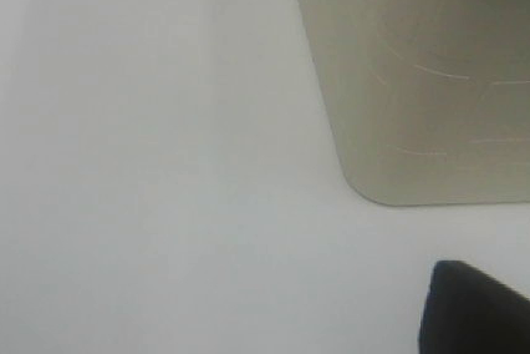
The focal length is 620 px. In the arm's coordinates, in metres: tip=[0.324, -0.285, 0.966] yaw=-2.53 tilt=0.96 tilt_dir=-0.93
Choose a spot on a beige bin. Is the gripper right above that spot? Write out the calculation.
Beige bin: pixel (427, 90)
Where the gripper would land: below the image
Error right in the image ≈ 0.126 m
Error up in the image ≈ 0.159 m
Image right, in the arm's axes = (cos(yaw), sin(yaw)) = (cos(-2.53), sin(-2.53)) = (-0.819, -0.574)
Image up, in the arm's axes = (-sin(yaw), cos(yaw)) = (0.574, -0.819)
Move = error right × image right + error up × image up = 0.126 × (-0.819, -0.574) + 0.159 × (0.574, -0.819) = (-0.012, -0.203) m
Goal = tip + move = (0.324, -0.285) + (-0.012, -0.203) = (0.312, -0.488) m
Distance to move = √((-0.012)² + (-0.203)²) = 0.203 m
Lined up (within 0.02 m)? 0.203 ≥ 0.02, so no
